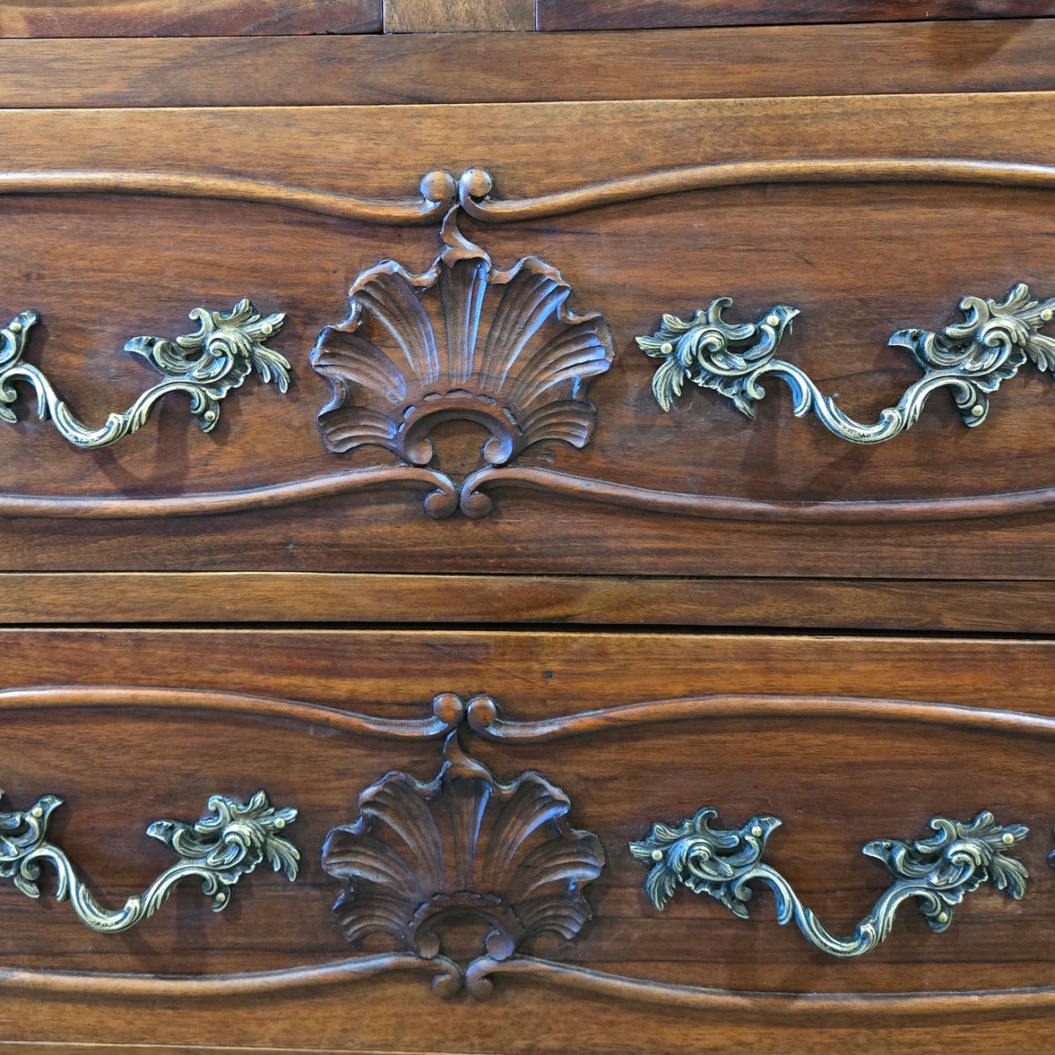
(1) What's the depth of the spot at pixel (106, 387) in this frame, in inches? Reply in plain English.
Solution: The spot at pixel (106, 387) sits 25 inches from the camera.
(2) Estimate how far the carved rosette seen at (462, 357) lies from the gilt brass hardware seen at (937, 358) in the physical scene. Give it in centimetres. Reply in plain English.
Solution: Measured point to point, the gilt brass hardware seen at (937, 358) and the carved rosette seen at (462, 357) are 20 centimetres apart.
